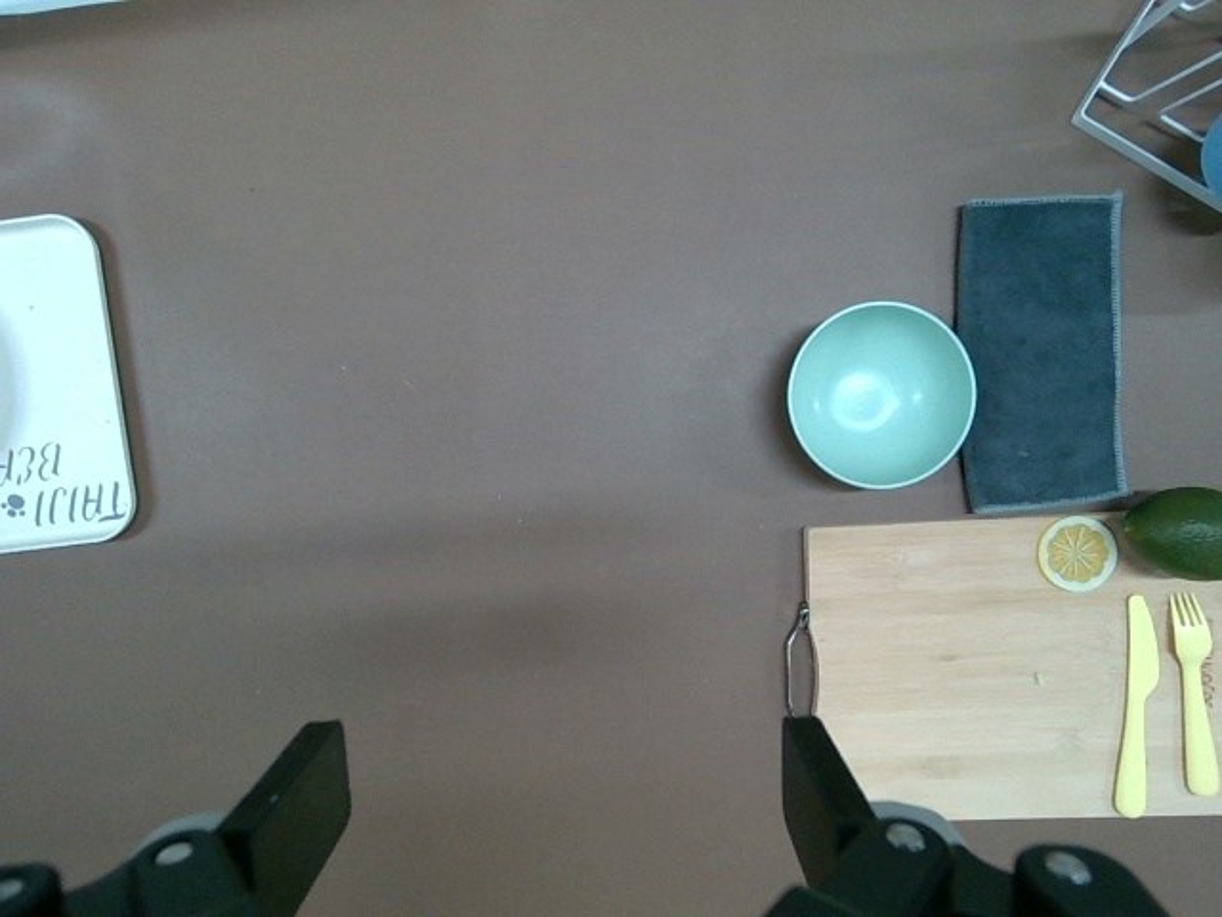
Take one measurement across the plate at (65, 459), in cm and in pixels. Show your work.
Actual size ≈ 26.3 cm
Edge pixels: (67, 218), (67, 545)
Size in pixels = 545 − 218 = 327 px
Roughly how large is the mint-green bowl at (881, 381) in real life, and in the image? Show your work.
Actual size ≈ 13.3 cm
Edge pixels: (883, 302), (883, 488)
Size in pixels = 488 − 302 = 186 px
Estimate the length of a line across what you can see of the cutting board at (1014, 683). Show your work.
Actual size ≈ 23.2 cm
Edge pixels: (1012, 518), (1017, 816)
Size in pixels = √((1017 − 1012)² + (816 − 518)²) = 298 px
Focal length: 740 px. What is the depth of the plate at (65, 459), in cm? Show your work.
Distance = focal length × actual size ÷ size in pixels = 740 × 26.3 ÷ 327 = 59.5 cm
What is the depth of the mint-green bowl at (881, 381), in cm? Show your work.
Distance = focal length × actual size ÷ size in pixels = 740 × 13.3 ÷ 186 = 52.9 cm
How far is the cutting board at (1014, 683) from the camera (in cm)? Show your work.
Distance = focal length × actual size ÷ size in pixels = 740 × 23.2 ÷ 298 = 57.6 cm
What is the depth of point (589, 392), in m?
0.58
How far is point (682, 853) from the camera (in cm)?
59.4
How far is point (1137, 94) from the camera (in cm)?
55.8
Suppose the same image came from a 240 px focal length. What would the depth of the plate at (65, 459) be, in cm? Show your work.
Distance = focal length × actual size ÷ size in pixels = 240 × 26.3 ÷ 327 = 19.3 cm
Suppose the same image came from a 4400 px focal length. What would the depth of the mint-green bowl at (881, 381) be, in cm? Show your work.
Distance = focal length × actual size ÷ size in pixels = 4400 × 13.3 ÷ 186 = 314.6 cm
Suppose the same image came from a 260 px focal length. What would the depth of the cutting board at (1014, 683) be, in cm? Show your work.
Distance = focal length × actual size ÷ size in pixels = 260 × 23.2 ÷ 298 = 20.2 cm
